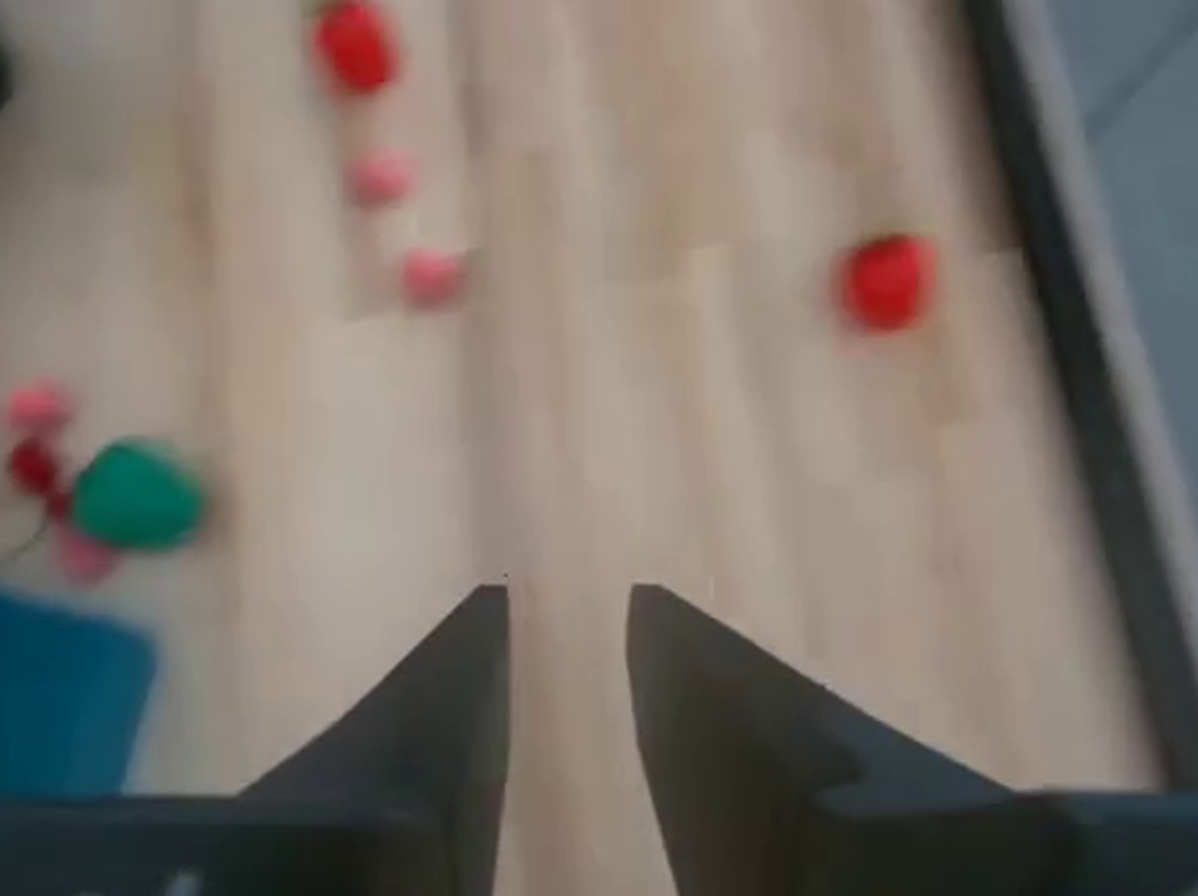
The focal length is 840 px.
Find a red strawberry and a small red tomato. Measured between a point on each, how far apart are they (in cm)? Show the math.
Red strawberry: pixel (887, 271), depth ≈ 36.5 cm
Small red tomato: pixel (356, 75), depth ≈ 42.6 cm
Difference across the image ≈ 26.9 cm
Depth difference = 42.6 − 36.5 = 6.1 cm
Distance = √(difference across the image² + depth difference²) = √(26.9² + 6.1²) = 27.6 cm
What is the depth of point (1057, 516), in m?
0.371
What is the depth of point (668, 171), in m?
0.416
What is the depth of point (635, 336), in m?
0.403
